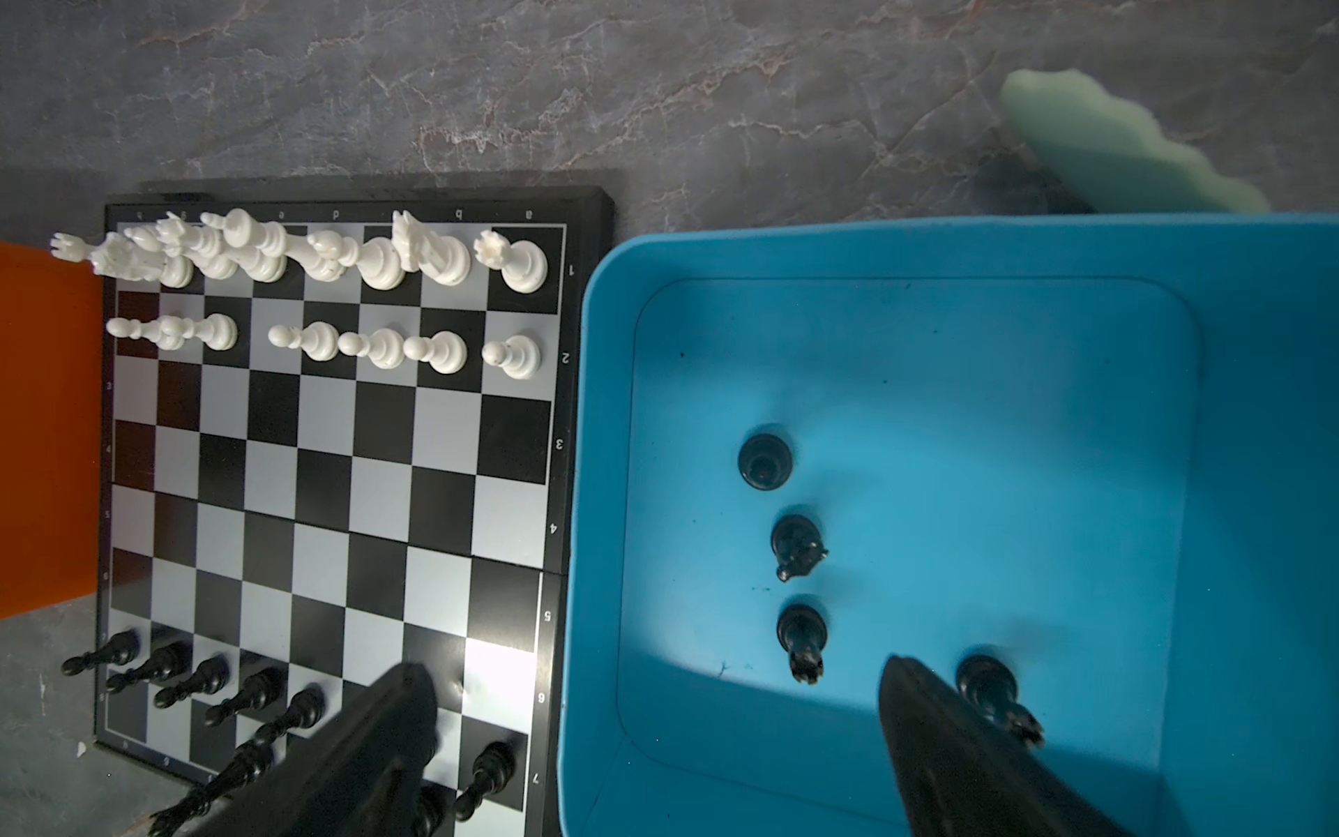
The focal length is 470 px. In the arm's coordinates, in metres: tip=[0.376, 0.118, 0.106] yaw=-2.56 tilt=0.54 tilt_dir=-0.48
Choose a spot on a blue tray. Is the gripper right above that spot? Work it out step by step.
Blue tray: at (943, 254)
Where the gripper would land: (714, 553)
Gap right in the picture: about 0.070 m
Gap up in the picture: about 0.093 m
Picture right, in the arm's axes = (cos(yaw), sin(yaw)) = (cos(-2.56), sin(-2.56)) = (-0.836, -0.549)
Picture up, in the arm's axes = (-sin(yaw), cos(yaw)) = (0.549, -0.836)
Move = gap right * picture right + gap up * picture up = 0.070 * (-0.836, -0.549) + 0.093 * (0.549, -0.836) = (-0.007, -0.116) m
Goal = tip + move = (0.376, 0.118) + (-0.007, -0.116) = (0.369, 0.002) m
Length of the move = sqrt((-0.007)^2 + (-0.116)^2) = 0.116 m
Lined up (within 0.02 m)? 0.116 >= 0.02, so no
